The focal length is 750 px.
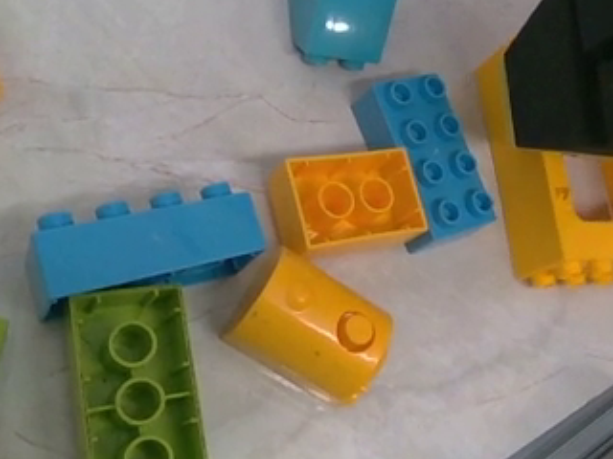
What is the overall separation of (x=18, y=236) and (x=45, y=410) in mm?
53

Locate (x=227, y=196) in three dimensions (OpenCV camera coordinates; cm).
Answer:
(-2.3, -1.0, 23.0)

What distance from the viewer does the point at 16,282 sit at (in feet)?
0.757

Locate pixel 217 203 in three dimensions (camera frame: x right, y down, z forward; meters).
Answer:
(-0.026, -0.008, 0.228)

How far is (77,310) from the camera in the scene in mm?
217

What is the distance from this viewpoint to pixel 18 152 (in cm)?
24.2

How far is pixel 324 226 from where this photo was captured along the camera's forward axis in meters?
0.258

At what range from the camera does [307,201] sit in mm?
256

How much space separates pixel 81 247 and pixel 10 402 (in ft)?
0.167

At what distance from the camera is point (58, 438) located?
222mm

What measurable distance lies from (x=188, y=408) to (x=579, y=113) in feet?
0.486

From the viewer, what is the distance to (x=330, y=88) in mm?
294

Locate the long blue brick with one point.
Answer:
(148, 253)

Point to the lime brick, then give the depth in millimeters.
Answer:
(138, 387), 216 millimeters

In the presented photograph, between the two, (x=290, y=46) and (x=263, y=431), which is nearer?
(x=263, y=431)

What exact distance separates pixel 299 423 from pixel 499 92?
0.160 metres

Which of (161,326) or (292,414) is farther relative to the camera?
(292,414)

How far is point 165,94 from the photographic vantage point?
26.7 cm

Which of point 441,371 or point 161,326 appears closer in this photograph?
point 161,326
